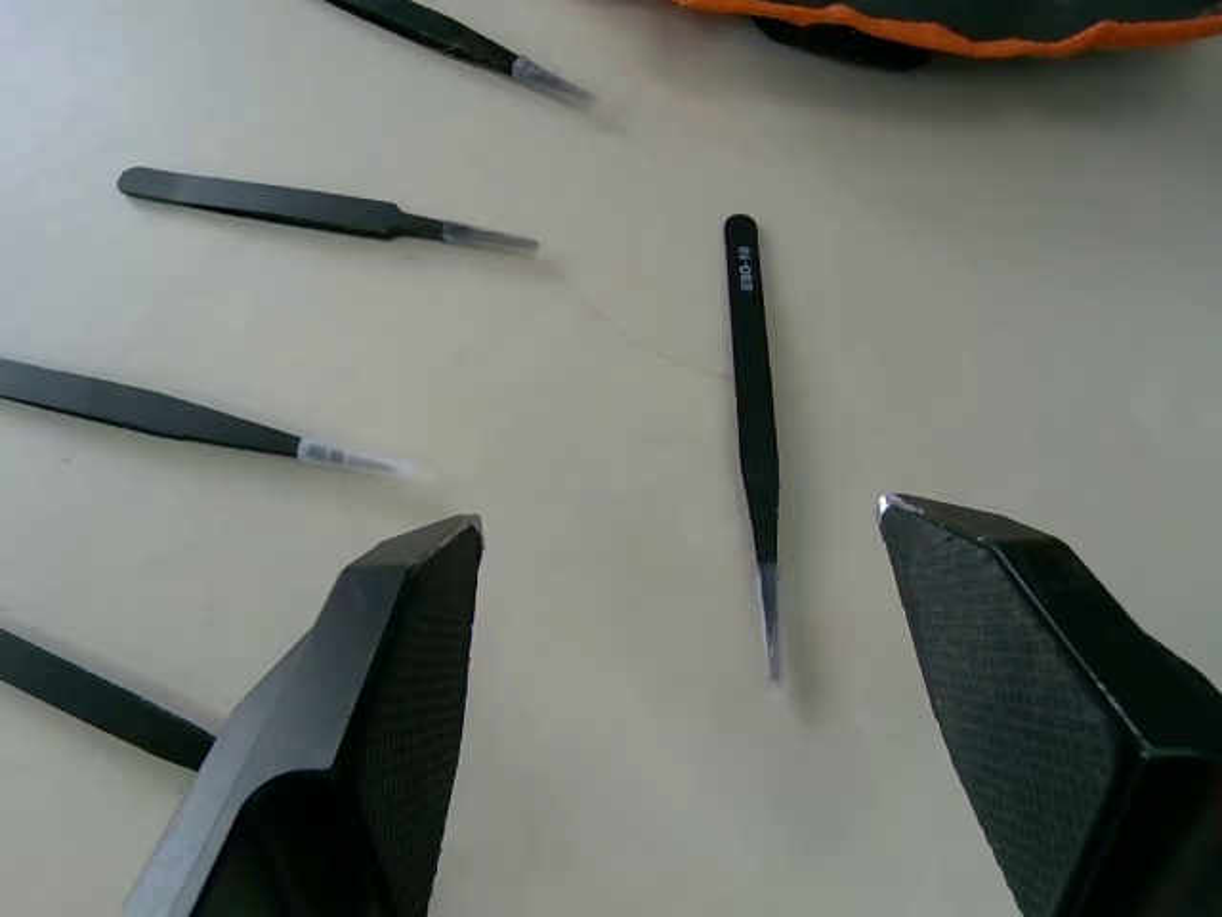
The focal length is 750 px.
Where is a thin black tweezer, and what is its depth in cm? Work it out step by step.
Location: (298, 209)
Endpoints: (119, 181), (538, 244)
Size in pixels = sqrt((538 - 119)**2 + (244 - 181)**2) = 424 px
Actual size ~ 9.7 cm
Depth = focal length * actual size / size in pixels = 750 * 9.7 / 424 = 17.2 cm
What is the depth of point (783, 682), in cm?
13.4
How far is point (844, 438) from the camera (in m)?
0.155
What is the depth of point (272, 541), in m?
0.139
